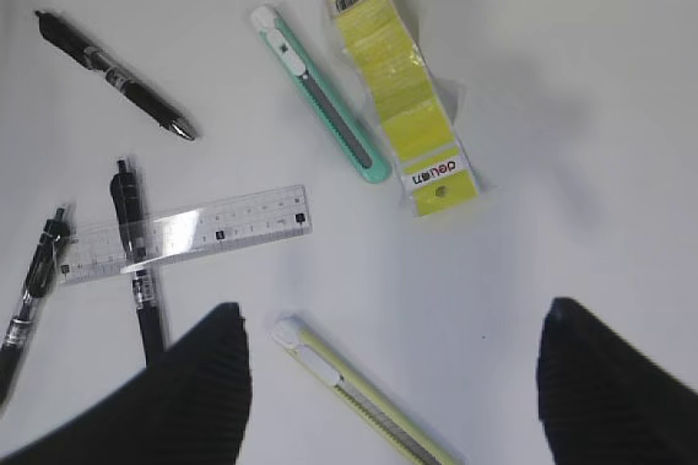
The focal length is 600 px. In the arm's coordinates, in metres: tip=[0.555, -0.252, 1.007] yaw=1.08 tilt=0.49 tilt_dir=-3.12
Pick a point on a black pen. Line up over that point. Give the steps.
Black pen: at (53, 27)
Where the gripper would land: (480, 236)
Error right in the image ≈ -0.278 m
Error up in the image ≈ 0.132 m
Image right, in the arm's axes = (cos(yaw), sin(yaw)) = (cos(1.08), sin(1.08)) = (0.471, 0.882)
Image up, in the arm's axes = (-sin(yaw), cos(yaw)) = (-0.882, 0.471)
Move = error right × image right + error up × image up = -0.278 × (0.471, 0.882) + 0.132 × (-0.882, 0.471) = (-0.247, -0.183) m
New position = tip + move = (0.555, -0.252) + (-0.247, -0.183) = (0.308, -0.435) m
Distance to move = √((-0.247)² + (-0.183)²) = 0.307 m
Lined up before moving (within 0.02 m)? 0.307 ≥ 0.02, so no
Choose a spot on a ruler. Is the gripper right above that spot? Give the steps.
Ruler: at (274, 215)
Where the gripper would land: (480, 236)
Error right in the image ≈ -0.123 m
Error up in the image ≈ 0.010 m
Image right, in the arm's axes = (cos(yaw), sin(yaw)) = (cos(1.08), sin(1.08)) = (0.471, 0.882)
Image up, in the arm's axes = (-sin(yaw), cos(yaw)) = (-0.882, 0.471)
Move = error right × image right + error up × image up = -0.123 × (0.471, 0.882) + 0.010 × (-0.882, 0.471) = (-0.067, -0.104) m
New position = tip + move = (0.555, -0.252) + (-0.067, -0.104) = (0.488, -0.356) m
Distance to move = √((-0.067)² + (-0.104)²) = 0.124 m
Lined up (within 0.02 m)? 0.124 ≥ 0.02, so no
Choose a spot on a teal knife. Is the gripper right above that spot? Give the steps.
Teal knife: at (320, 92)
Where the gripper would land: (480, 236)
Error right in the image ≈ -0.093 m
Error up in the image ≈ 0.083 m
Image right, in the arm's axes = (cos(yaw), sin(yaw)) = (cos(1.08), sin(1.08)) = (0.471, 0.882)
Image up, in the arm's axes = (-sin(yaw), cos(yaw)) = (-0.882, 0.471)
Move = error right × image right + error up × image up = -0.093 × (0.471, 0.882) + 0.083 × (-0.882, 0.471) = (-0.117, -0.043) m
New position = tip + move = (0.555, -0.252) + (-0.117, -0.043) = (0.438, -0.295) m
Distance to move = √((-0.117)² + (-0.043)²) = 0.125 m
Lined up (within 0.02 m)? 0.125 ≥ 0.02, so no
